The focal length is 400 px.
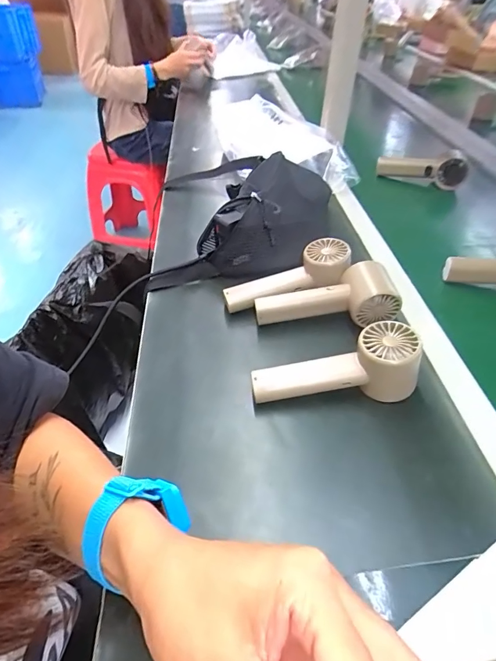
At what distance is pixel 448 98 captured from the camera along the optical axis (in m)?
1.423

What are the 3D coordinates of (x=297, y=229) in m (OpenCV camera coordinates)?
(0.068, -0.138, 0.546)

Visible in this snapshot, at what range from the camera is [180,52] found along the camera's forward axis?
1278mm

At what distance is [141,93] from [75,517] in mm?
1390

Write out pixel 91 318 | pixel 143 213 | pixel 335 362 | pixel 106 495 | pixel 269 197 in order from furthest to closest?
pixel 143 213 > pixel 91 318 > pixel 269 197 > pixel 335 362 > pixel 106 495

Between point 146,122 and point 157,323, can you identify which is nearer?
point 157,323

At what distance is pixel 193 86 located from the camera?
135.7 cm

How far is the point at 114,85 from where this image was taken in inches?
50.90

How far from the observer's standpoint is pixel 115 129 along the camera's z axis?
55.80 inches

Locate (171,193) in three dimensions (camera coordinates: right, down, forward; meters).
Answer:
(-0.144, -0.259, 0.753)

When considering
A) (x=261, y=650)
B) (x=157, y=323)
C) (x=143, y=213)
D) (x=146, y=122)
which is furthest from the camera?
(x=143, y=213)

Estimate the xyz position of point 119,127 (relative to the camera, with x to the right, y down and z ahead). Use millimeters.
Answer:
(-454, -719, 1412)

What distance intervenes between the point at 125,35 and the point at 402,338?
1389 millimetres

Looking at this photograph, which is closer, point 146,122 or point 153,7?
point 153,7

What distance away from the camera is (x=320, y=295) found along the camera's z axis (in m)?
0.450

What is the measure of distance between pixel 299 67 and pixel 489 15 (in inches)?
44.94

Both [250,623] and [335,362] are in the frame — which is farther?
[335,362]

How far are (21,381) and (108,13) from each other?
134.3 cm

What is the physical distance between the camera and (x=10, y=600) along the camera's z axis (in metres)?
0.185

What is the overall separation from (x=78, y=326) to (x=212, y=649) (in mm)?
680

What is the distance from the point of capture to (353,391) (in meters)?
0.391

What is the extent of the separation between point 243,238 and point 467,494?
369 mm

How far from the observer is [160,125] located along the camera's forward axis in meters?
1.346
